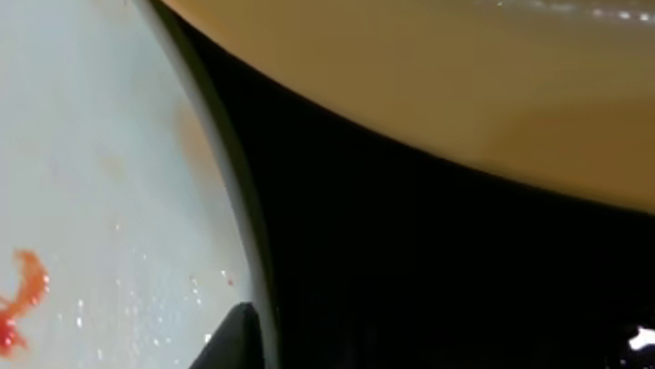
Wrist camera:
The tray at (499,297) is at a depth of 9.1 cm.
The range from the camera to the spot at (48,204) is 10.7 cm.
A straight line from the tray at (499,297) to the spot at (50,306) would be 8.4 cm long.
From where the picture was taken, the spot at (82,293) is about 11.2 cm away.
